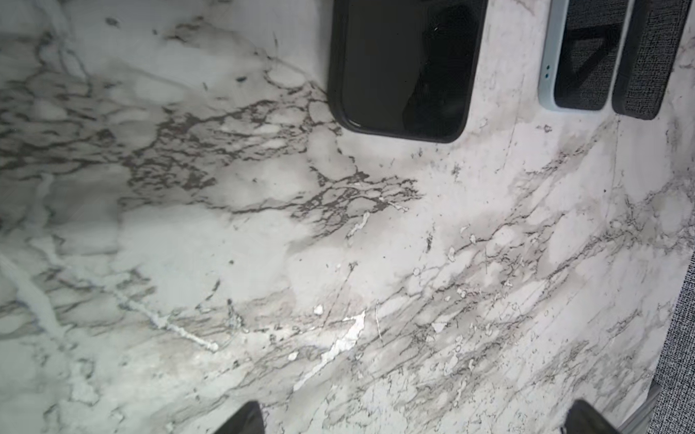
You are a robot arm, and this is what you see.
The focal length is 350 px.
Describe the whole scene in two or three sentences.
A white and grey marble-patterned surface fills most of the view and is largely bare. A dark, glossy, phone-like object lies at the top, with a pale blue-edged item and a dark textured item to its right. Grey woven fabric shows past the surface's right edge, and two dark gripper tips appear at the bottom.
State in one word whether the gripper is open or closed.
Open
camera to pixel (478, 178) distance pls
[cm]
Pixel (478, 178) appears at a camera distance of 19.9 cm.
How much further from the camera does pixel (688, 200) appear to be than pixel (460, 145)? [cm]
The camera's distance to pixel (688, 200) is greater than its distance to pixel (460, 145) by 19.0 cm.
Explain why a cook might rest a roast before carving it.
Resting lets the juices settle back into the meat, so fewer run out when it is cut.
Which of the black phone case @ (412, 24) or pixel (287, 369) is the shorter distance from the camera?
Of the black phone case @ (412, 24) and pixel (287, 369), the shallower in depth is the black phone case @ (412, 24).
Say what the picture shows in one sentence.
A marble-patterned surface is seen from above, with a black phone-like object and a couple of other slim items along its top edge.
